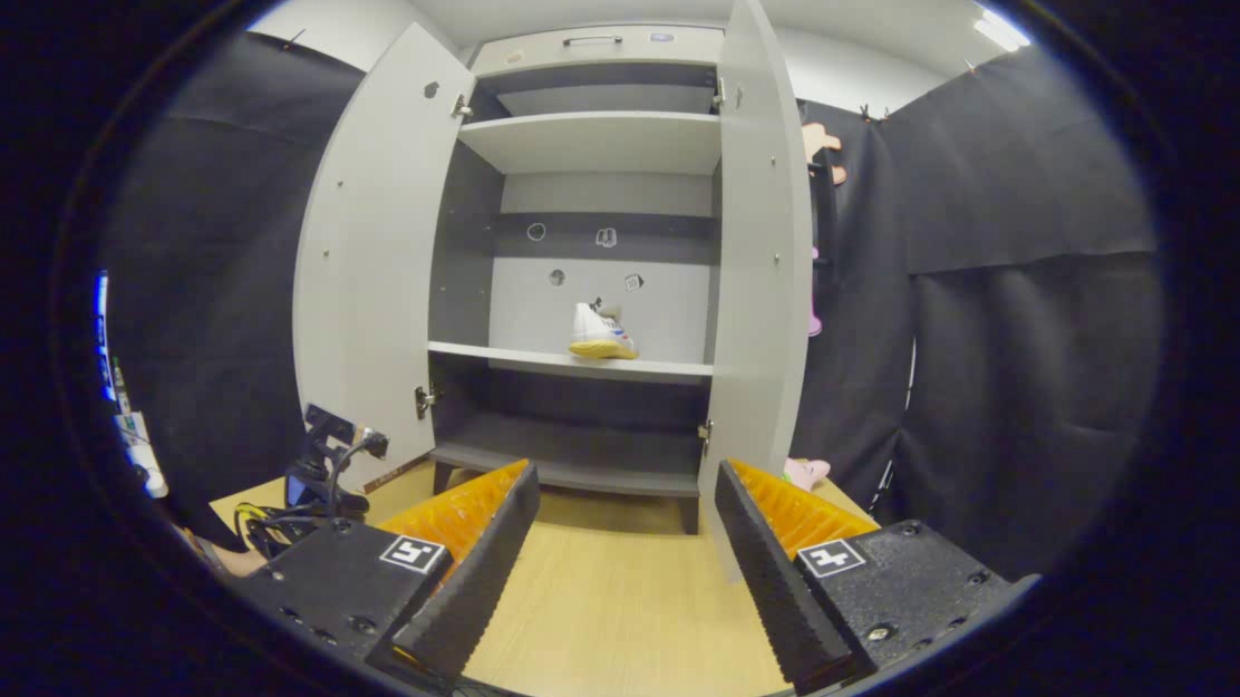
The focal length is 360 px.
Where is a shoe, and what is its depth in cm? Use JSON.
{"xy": [602, 340], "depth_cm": 48.4}
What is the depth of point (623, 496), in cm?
62.1
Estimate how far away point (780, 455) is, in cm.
24.1
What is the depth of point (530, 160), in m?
0.67
